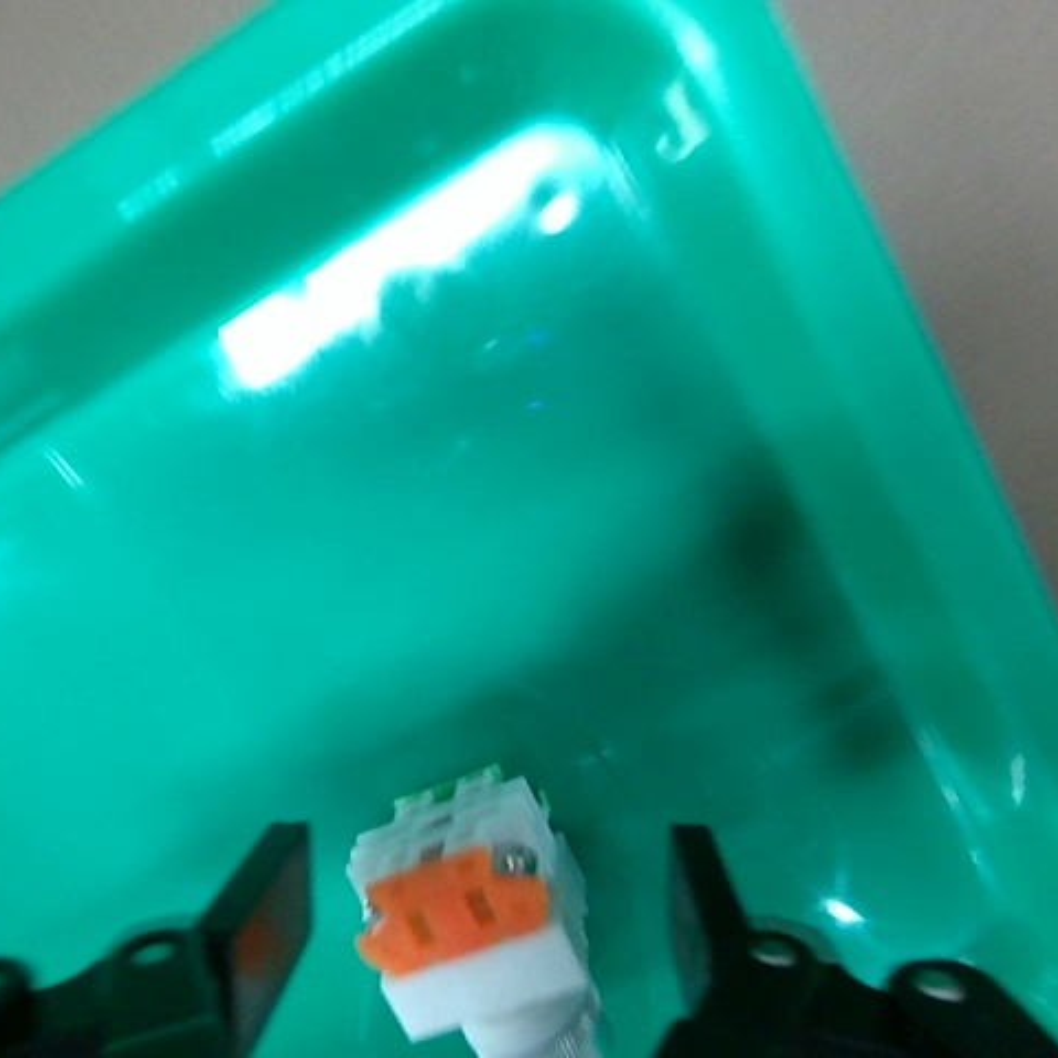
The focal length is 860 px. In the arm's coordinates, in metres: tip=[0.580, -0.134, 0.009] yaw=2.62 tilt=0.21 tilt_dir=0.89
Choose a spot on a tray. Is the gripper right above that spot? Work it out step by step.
Tray: pixel (382, 441)
Where the gripper would land: (488, 861)
Gap right in the image ≈ -0.019 m
Gap up in the image ≈ 0.078 m
Image right, in the arm's axes = (cos(yaw), sin(yaw)) = (cos(2.62), sin(2.62)) = (-0.867, 0.498)
Image up, in the arm's axes = (-sin(yaw), cos(yaw)) = (-0.498, -0.867)
Move = gap right × image right + gap up × image up = -0.019 × (-0.867, 0.498) + 0.078 × (-0.498, -0.867) = (-0.022, -0.077) m
New position = tip + move = (0.580, -0.134) + (-0.022, -0.077) = (0.558, -0.211) m
Length of the move = √((-0.022)² + (-0.077)²) = 0.080 m
Lined up (within 0.02 m)? 0.080 ≥ 0.02, so no
